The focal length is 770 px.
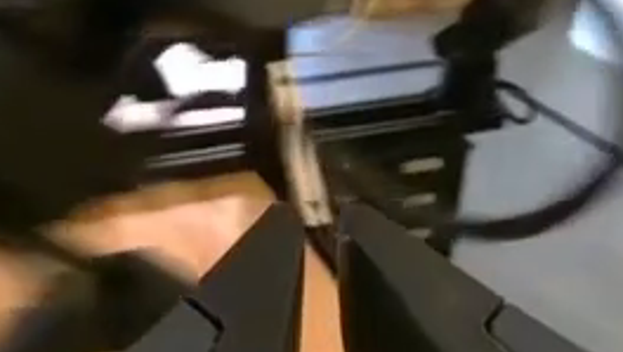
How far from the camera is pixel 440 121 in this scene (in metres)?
0.846

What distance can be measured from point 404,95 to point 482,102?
0.299ft

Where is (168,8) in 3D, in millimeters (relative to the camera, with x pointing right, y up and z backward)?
(-44, 52, -229)

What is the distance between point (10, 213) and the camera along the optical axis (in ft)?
0.803

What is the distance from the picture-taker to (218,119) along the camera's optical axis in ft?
2.693

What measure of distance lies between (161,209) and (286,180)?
120mm

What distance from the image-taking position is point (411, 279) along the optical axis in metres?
0.083

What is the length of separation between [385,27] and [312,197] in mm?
3162

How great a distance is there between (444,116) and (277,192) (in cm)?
22.8

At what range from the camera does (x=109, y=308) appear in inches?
10.52

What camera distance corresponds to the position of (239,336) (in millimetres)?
68

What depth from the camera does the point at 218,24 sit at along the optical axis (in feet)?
0.725

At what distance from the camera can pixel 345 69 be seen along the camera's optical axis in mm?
3211

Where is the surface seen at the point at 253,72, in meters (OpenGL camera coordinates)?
(-0.057, 0.100, -0.726)

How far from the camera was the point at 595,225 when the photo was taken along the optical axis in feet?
7.638

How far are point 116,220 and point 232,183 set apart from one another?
0.124 m

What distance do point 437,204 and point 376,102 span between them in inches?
5.20

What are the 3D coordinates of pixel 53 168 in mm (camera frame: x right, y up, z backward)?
(-85, 2, -245)
